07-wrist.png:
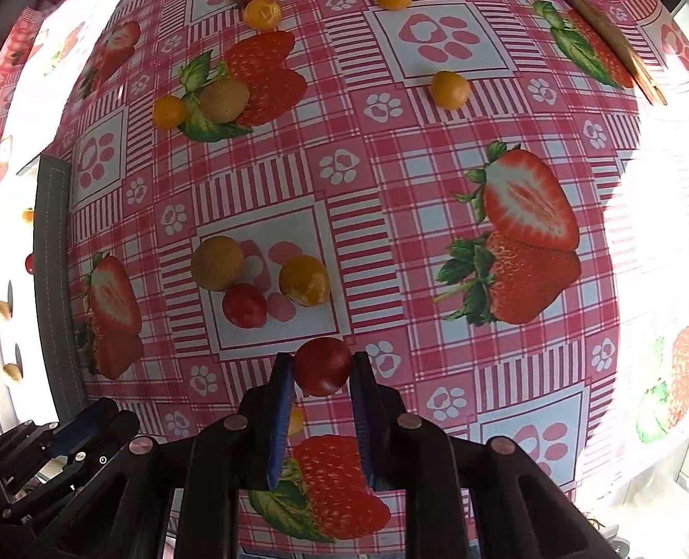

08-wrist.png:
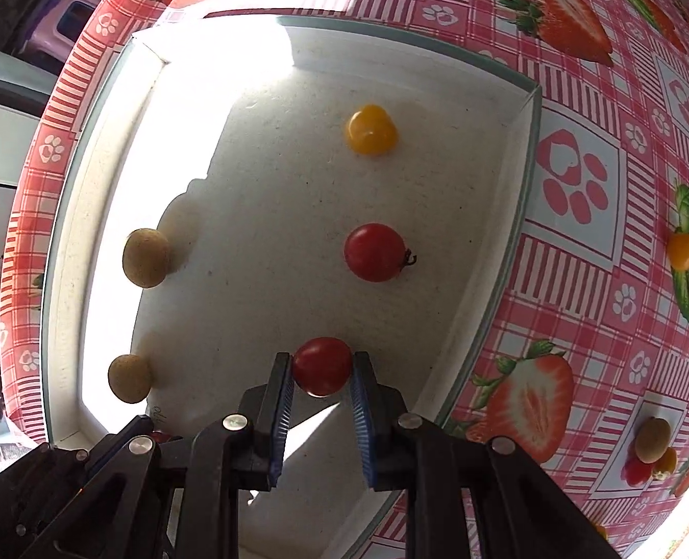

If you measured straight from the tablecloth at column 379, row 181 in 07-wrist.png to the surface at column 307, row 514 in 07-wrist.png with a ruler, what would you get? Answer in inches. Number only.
7.4
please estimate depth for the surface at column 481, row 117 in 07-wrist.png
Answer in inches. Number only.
5.3
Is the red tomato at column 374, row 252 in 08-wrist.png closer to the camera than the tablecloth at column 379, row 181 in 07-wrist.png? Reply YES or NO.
YES
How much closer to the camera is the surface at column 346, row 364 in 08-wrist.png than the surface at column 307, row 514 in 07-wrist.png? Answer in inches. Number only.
1.2
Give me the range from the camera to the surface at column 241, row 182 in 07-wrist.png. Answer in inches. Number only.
6.0
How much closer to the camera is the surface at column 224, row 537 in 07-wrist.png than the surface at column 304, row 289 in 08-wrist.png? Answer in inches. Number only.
3.6
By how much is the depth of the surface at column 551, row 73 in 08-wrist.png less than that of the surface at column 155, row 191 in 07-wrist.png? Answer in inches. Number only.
1.9
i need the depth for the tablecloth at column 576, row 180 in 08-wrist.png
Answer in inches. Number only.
4.4
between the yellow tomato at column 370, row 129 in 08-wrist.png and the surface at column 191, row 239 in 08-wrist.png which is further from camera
surface at column 191, row 239 in 08-wrist.png
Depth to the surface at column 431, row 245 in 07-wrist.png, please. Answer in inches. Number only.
5.5
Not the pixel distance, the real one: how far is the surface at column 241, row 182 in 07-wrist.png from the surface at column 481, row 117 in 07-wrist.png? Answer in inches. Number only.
5.1
